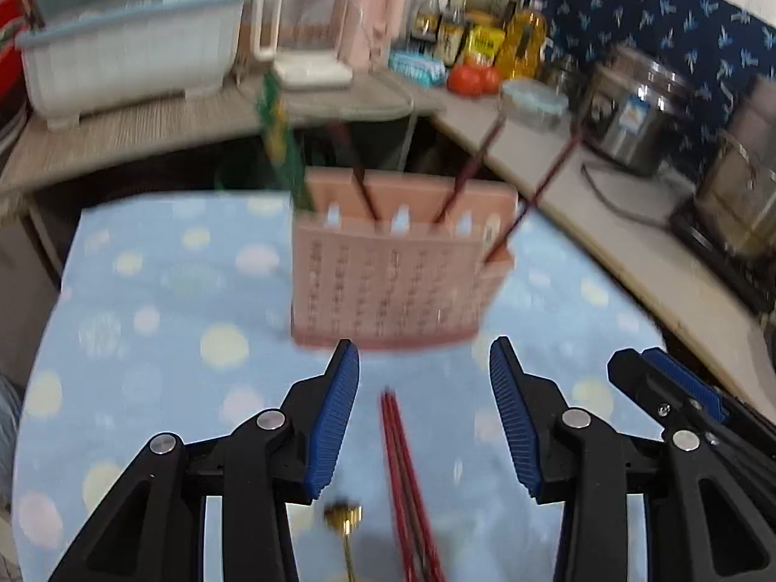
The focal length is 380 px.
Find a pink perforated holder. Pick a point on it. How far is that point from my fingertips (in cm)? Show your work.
Where the fingertips would meet: at (421, 346), depth ~ 13.1 cm
Pink perforated holder: at (375, 285), depth ~ 28.6 cm
Ahead = object depth - fingertip depth = 28.6 - 13.1 = 15.5 cm
Right of the fingertips ~ -3.5 cm
Down from the fingertips ~ -0.6 cm
Straight-line distance = sqrt(ahead**2 + right**2 + down**2) = sqrt(15.5**2 + (-3.5)**2 + (-0.6)**2) = 15.9 cm
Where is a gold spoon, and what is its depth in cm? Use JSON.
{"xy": [344, 516], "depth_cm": 21.5}
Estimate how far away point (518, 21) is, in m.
0.82
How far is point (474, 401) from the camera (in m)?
0.33
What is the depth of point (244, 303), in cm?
34.3
